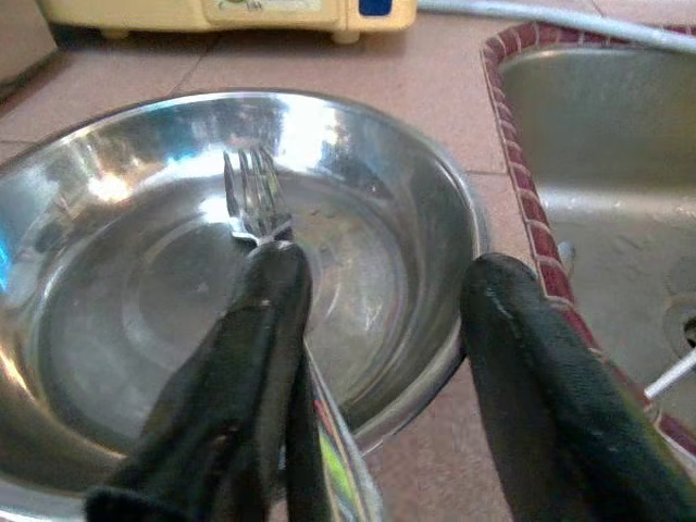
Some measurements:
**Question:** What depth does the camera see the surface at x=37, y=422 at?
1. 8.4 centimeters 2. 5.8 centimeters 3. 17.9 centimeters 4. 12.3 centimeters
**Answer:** 4

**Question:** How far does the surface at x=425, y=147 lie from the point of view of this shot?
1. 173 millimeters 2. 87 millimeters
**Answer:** 1

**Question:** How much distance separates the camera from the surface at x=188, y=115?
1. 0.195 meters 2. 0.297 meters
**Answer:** 1

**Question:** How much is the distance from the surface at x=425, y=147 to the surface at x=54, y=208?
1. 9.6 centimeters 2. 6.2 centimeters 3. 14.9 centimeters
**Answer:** 3

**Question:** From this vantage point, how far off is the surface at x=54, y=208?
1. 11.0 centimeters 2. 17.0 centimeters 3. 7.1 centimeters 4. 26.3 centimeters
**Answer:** 2

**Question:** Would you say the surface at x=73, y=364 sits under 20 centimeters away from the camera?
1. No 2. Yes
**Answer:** 2

